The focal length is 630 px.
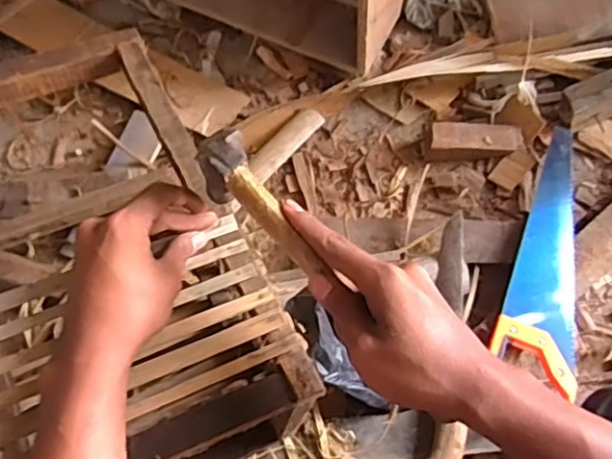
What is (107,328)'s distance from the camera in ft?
1.364

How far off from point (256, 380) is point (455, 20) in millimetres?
748

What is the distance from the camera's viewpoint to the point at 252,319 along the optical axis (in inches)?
19.12

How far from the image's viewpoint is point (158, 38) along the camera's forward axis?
104.4 cm

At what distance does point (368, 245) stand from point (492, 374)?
514mm

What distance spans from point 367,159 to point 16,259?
50.3cm

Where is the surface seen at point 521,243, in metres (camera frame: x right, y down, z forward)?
(0.293, 0.021, 0.834)

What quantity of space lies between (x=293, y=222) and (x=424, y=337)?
11.7cm

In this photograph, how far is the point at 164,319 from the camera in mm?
442

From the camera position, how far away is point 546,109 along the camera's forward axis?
37.29 inches

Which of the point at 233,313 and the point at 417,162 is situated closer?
the point at 233,313

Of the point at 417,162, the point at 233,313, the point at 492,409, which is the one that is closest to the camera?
the point at 492,409

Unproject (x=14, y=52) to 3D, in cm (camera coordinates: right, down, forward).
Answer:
(-45.4, -27.5, 104.3)

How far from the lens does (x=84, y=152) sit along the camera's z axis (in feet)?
3.178

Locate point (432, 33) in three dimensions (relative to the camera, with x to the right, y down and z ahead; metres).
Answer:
(0.203, -0.309, 1.005)

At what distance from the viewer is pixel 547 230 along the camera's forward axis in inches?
32.68

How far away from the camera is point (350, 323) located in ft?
1.279

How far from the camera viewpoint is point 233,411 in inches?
18.30

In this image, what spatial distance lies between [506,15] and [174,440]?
81.5cm

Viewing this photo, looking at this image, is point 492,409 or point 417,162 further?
point 417,162

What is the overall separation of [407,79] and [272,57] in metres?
0.214

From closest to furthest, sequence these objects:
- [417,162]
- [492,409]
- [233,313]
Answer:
[492,409], [233,313], [417,162]

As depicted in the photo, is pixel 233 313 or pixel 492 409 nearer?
pixel 492 409
